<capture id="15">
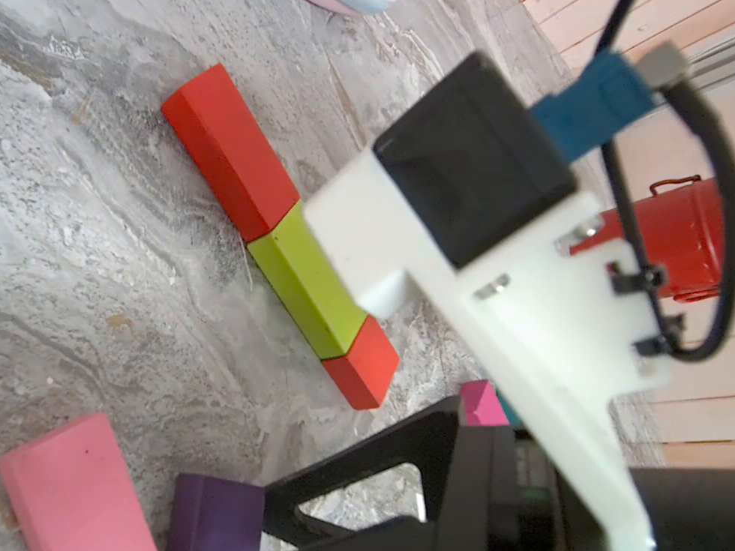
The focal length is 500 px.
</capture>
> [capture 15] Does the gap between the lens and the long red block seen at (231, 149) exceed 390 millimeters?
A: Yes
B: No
B
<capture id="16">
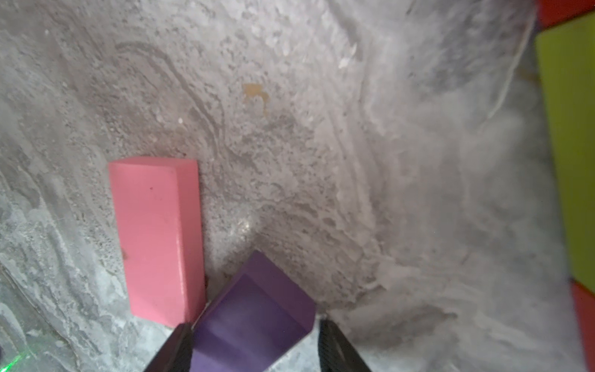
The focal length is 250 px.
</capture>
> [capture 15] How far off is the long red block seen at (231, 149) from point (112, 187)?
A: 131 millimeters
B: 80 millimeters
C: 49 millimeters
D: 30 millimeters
C
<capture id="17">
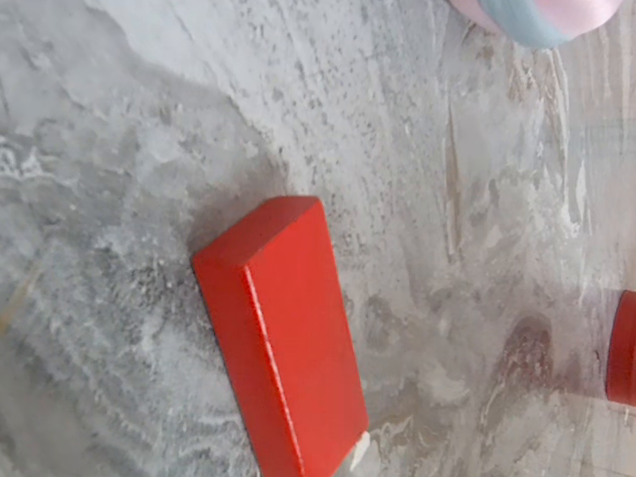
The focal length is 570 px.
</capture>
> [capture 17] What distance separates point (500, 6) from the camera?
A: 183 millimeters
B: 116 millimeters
A
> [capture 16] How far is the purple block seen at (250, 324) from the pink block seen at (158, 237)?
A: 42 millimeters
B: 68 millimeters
A
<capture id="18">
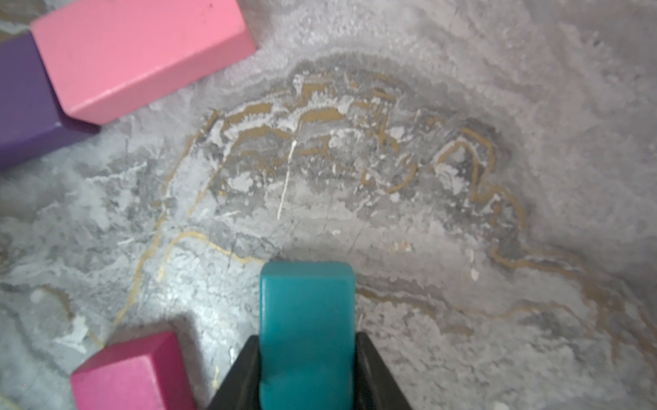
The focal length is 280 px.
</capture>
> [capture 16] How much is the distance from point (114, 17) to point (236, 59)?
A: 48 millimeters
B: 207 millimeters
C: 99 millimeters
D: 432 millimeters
A
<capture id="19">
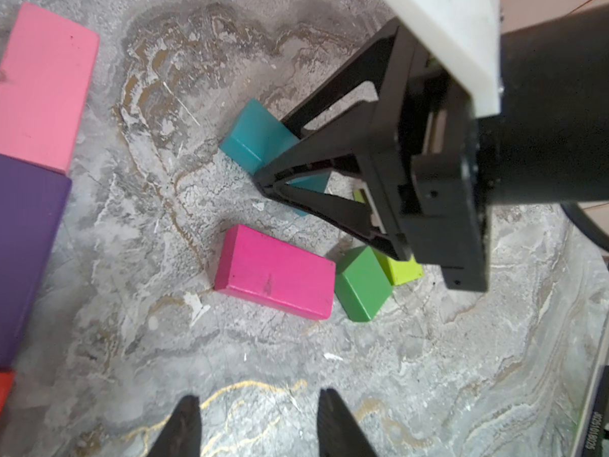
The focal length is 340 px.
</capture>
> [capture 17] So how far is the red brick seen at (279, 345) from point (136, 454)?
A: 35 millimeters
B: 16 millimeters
A
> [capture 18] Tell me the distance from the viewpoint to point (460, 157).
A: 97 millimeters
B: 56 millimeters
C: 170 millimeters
A
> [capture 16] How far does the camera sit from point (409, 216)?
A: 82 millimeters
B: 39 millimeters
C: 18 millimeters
A
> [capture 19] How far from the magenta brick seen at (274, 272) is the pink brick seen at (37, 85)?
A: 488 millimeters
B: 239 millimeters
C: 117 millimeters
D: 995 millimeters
C
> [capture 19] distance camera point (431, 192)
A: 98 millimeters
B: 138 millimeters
A
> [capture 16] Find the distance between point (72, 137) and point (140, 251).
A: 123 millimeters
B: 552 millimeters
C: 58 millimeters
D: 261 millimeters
C
